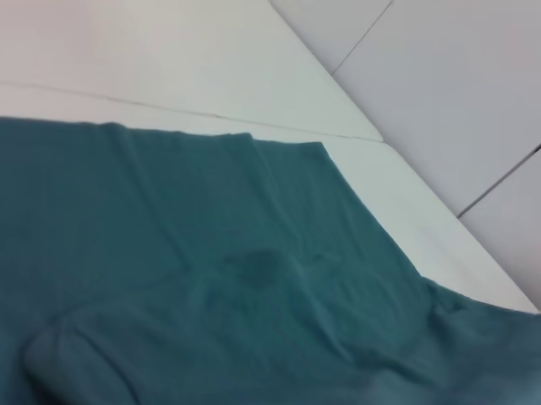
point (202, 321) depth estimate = 0.375 metres.
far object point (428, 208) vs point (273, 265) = Point (428, 208).
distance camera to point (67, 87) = 0.478 metres.
